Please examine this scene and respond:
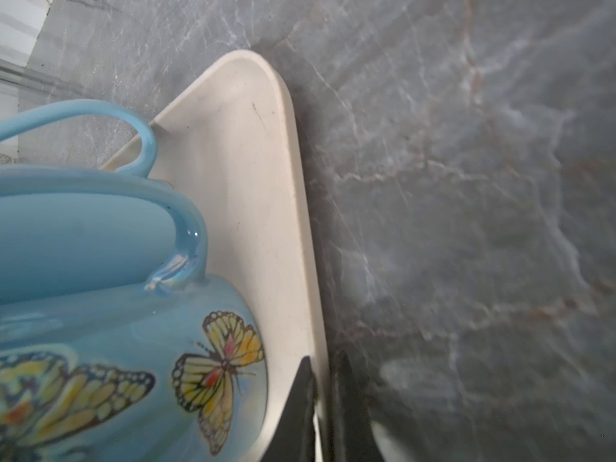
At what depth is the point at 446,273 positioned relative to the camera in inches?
2.85

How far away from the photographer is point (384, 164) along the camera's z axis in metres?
0.08

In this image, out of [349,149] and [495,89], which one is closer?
[495,89]

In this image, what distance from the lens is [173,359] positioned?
8.6cm

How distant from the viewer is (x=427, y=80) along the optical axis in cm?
7.5

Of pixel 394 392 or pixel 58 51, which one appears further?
pixel 58 51

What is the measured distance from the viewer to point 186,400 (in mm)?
86

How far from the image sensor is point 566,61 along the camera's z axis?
2.21 inches

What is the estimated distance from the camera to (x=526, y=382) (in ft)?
0.20

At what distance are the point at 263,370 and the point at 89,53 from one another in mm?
355

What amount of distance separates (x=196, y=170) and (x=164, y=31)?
0.10 meters

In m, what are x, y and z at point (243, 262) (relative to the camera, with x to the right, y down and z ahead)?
(-0.030, 0.013, 0.123)

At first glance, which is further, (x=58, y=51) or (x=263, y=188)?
(x=58, y=51)

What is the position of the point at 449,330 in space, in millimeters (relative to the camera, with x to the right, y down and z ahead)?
(40, 26, 72)

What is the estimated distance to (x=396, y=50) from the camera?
0.08 m

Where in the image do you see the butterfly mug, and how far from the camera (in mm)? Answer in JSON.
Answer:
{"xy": [106, 360], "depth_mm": 74}

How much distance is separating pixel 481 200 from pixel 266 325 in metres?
0.09

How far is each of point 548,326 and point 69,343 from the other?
121 mm
